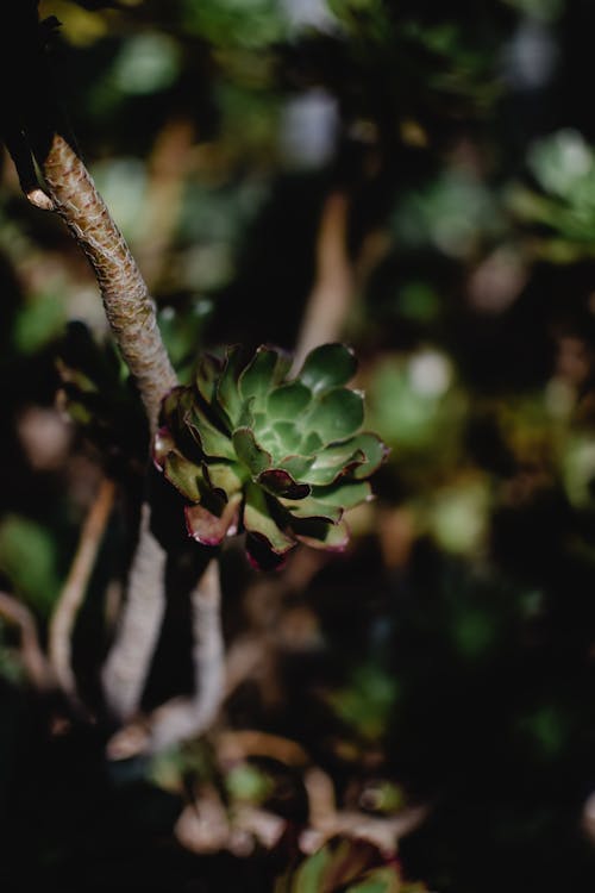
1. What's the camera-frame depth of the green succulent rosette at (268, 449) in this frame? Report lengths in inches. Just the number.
17.0
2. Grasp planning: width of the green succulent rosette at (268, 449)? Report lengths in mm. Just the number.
89
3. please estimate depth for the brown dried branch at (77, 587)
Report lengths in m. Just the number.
0.546
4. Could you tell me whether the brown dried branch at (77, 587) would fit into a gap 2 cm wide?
yes
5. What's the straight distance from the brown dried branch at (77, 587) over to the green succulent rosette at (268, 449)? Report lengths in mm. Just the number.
166
